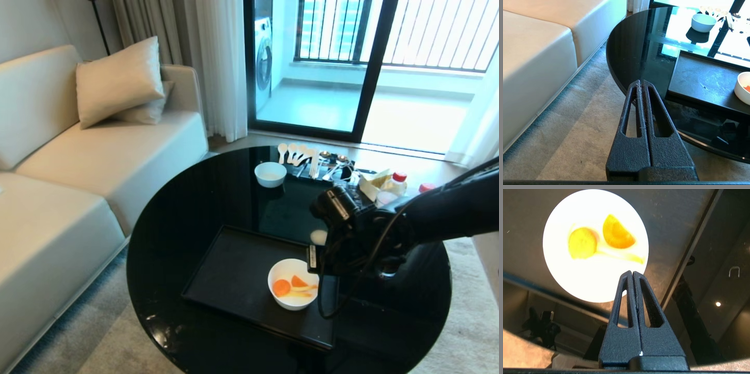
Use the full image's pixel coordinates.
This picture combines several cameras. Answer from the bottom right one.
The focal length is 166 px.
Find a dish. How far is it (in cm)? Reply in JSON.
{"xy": [591, 280], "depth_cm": 20.9}
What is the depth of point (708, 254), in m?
0.210
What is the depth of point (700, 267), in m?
0.217
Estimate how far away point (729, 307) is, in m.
0.225
